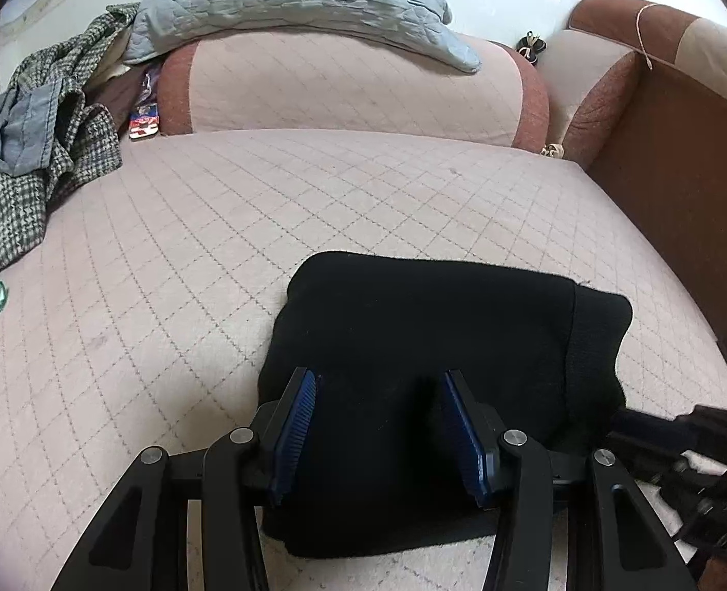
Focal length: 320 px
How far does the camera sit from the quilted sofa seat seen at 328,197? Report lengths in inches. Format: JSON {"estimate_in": 12.3}
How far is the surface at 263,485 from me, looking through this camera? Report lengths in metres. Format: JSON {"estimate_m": 0.062}
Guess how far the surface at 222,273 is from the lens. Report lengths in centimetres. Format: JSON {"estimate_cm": 23.1}
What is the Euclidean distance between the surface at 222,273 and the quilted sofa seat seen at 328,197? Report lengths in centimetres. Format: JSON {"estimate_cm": 13.8}
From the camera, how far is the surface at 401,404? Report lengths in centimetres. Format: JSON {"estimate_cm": 12.6}
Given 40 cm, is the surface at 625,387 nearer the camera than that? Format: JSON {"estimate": true}
